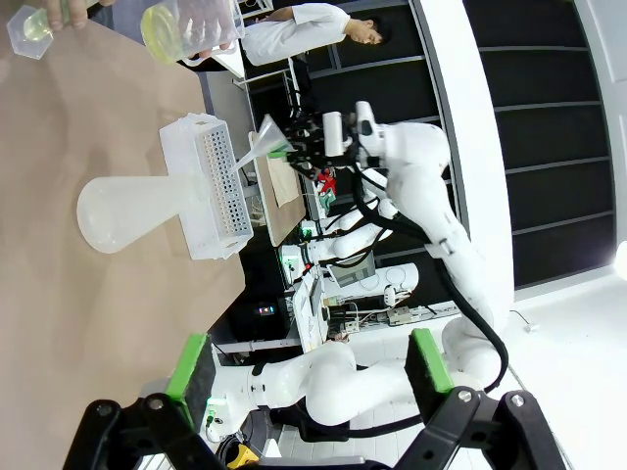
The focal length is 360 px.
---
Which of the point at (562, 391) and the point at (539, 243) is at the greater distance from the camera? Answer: Probably the point at (539, 243).
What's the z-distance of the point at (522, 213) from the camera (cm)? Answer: Somewhere near 421cm.
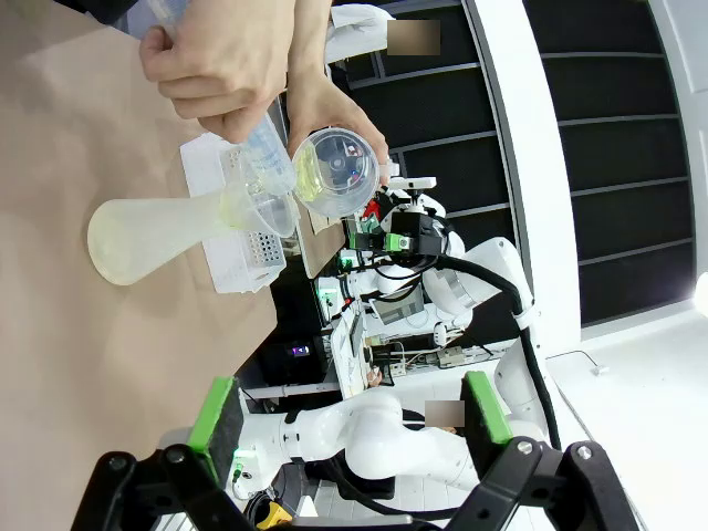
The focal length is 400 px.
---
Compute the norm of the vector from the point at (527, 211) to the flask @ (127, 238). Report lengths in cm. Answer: Looks like 436cm.
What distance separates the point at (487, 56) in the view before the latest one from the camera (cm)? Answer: Depth: 378cm.
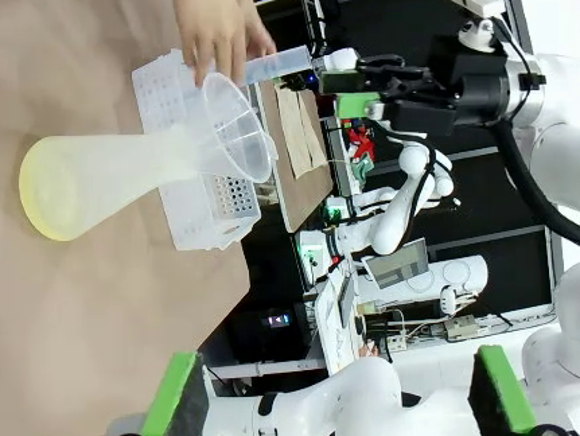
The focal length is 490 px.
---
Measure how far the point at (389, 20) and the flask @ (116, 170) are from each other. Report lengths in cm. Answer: They're about 450cm apart.
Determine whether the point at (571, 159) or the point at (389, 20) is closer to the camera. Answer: The point at (571, 159).
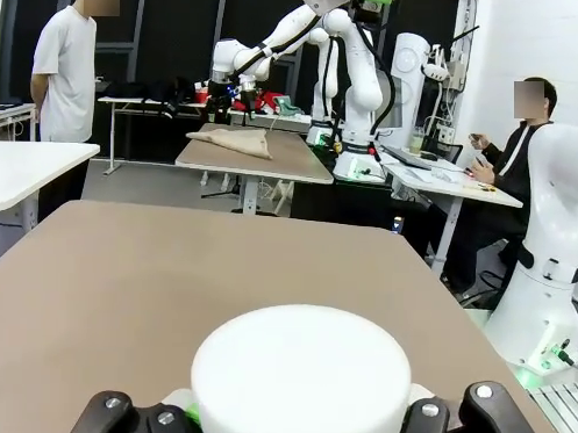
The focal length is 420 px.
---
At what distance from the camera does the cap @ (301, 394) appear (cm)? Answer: Depth: 9cm.
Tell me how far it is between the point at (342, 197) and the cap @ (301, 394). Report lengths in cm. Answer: Roughly 169cm in a straight line.
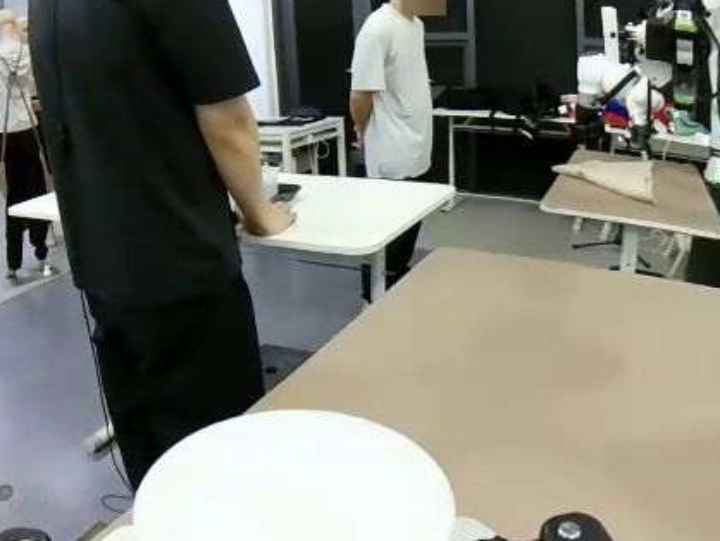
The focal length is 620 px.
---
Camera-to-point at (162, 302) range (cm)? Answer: Approximately 106cm.
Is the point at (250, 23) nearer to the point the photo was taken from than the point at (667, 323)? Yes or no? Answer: no
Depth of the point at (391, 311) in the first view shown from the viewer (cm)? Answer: Roughly 462cm.
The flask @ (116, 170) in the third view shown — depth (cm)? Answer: The flask @ (116, 170) in the third view shown sits about 41cm away.
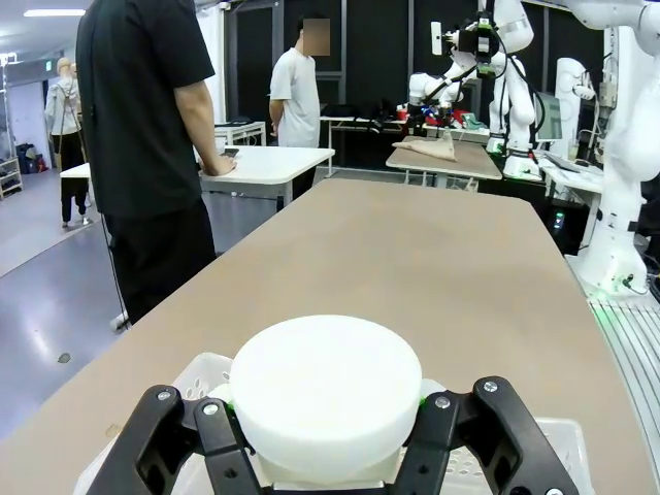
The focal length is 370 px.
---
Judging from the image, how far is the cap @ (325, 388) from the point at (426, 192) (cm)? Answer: I'd say 95cm.
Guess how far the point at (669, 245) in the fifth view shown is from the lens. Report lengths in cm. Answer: It's about 320cm away.
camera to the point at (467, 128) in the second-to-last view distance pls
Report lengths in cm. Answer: Somewhere near 454cm.
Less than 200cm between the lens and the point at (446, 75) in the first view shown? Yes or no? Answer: no
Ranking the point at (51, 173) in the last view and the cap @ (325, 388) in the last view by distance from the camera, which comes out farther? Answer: Probably the point at (51, 173) in the last view.
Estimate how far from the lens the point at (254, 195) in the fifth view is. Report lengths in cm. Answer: Around 117cm.
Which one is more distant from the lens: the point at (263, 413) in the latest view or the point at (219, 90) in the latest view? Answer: That's the point at (219, 90) in the latest view.
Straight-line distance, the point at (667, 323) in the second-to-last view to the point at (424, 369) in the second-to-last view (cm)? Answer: About 39cm apart.
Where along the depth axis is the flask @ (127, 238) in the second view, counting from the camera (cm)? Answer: Approximately 39cm.
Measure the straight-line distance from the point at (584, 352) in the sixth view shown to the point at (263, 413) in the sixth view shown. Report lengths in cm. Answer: About 44cm apart.
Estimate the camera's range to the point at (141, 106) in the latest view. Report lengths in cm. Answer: About 81cm.
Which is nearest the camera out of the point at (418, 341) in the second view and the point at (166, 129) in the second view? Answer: The point at (166, 129) in the second view is closer.
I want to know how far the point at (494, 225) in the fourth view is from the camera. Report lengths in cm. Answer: Looks like 201cm.
